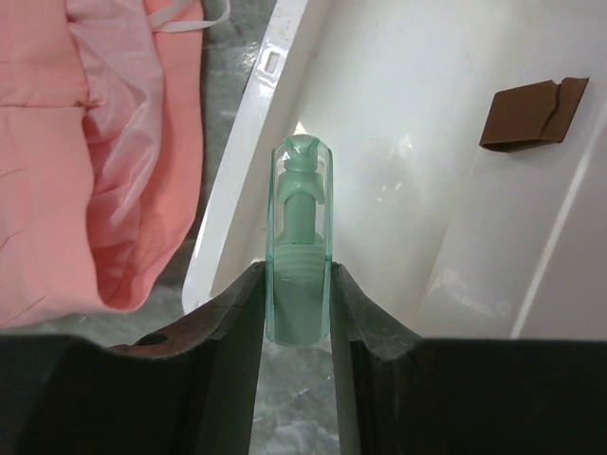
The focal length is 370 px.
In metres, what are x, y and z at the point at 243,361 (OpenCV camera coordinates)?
(-0.017, 0.033, 0.091)

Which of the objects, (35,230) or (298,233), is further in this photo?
(35,230)

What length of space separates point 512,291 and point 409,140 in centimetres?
15.8

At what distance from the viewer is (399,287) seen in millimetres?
248

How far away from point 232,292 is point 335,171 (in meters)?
0.158

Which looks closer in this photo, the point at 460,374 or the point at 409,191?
the point at 460,374

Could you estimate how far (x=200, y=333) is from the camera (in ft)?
0.260

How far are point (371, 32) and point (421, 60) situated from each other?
38 mm

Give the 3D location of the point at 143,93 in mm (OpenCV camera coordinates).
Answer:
(-100, -79, 221)

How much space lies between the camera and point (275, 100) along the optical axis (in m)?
0.180

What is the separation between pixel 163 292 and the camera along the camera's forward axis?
10.20 inches

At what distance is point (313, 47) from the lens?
24.6cm

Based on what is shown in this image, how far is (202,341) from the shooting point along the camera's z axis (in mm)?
73

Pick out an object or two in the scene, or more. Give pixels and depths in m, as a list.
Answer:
- translucent green-capped marker [301, 237]: 0.139 m

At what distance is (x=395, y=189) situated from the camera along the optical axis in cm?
25.2

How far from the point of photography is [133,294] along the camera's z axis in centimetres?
21.4

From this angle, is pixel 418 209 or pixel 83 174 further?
pixel 418 209

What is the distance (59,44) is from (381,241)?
24.2 cm
